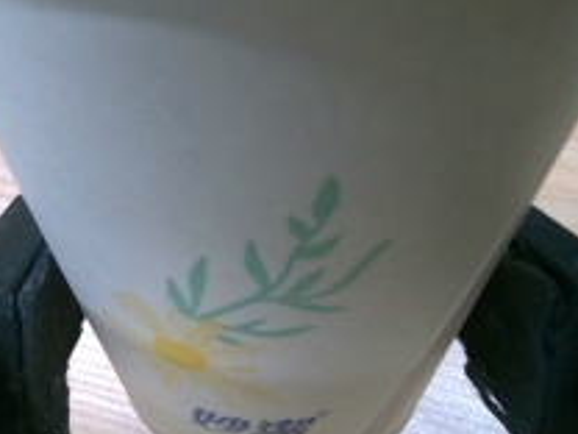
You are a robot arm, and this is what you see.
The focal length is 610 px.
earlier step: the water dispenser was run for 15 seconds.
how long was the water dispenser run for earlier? 15 seconds
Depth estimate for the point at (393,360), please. About 6.9 cm.
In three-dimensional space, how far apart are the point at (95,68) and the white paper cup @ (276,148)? About 1.3 cm.
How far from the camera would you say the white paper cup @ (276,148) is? About 4.2 cm.
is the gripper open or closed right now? open, around the cup
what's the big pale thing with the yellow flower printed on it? it's a white paper cup.
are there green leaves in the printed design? yes, there are green leaves in the design.
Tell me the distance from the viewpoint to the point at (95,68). About 3.7 cm.
